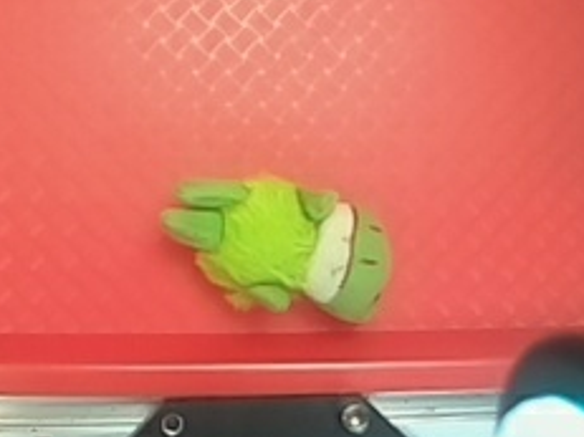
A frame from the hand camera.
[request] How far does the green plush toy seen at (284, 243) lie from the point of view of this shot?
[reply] About 27.9 cm
